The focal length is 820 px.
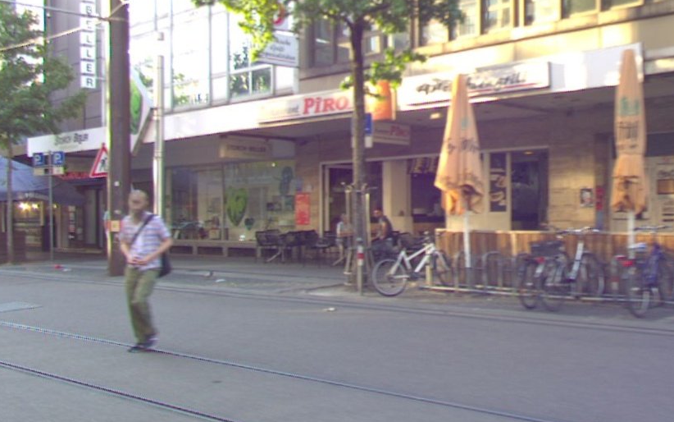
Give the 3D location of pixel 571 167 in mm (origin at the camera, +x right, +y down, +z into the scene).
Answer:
(4744, -851, 16068)

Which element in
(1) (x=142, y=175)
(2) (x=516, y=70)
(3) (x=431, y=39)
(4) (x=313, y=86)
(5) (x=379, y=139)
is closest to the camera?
(2) (x=516, y=70)

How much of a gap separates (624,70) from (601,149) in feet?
12.5

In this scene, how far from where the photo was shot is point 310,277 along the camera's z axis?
59.8 ft

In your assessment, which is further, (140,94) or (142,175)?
(142,175)

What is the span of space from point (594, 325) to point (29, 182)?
2333cm

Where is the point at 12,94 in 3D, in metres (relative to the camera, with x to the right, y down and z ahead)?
(-8.95, -3.21, 24.92)

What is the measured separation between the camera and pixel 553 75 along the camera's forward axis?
43.6 ft

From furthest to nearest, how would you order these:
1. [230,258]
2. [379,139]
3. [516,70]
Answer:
1. [230,258]
2. [379,139]
3. [516,70]

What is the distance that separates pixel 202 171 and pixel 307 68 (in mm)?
8200

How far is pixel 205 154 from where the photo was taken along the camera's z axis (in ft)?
87.2

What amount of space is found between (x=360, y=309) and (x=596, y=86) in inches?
201

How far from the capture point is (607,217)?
627 inches

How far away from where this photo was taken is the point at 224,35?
1006 inches

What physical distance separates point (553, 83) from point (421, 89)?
10.1 ft

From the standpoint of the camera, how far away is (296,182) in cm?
2461

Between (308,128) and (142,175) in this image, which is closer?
(308,128)

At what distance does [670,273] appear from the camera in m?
10.9

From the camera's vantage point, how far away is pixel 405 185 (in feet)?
67.6

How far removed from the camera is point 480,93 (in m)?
14.4

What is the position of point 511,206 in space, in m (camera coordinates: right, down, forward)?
(3.85, -0.09, 17.75)

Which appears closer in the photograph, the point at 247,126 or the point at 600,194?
the point at 600,194

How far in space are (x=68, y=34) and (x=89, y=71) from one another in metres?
3.40
